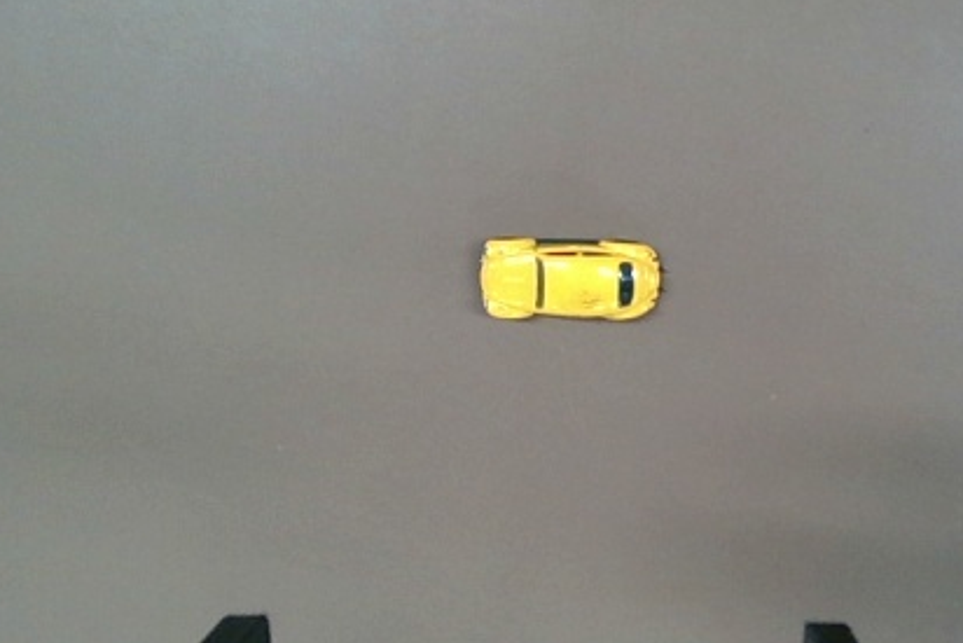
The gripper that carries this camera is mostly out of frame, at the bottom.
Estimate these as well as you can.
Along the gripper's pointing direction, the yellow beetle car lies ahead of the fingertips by 14.3 inches.
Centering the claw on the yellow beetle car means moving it 0.5 inches right and 1.5 inches up.
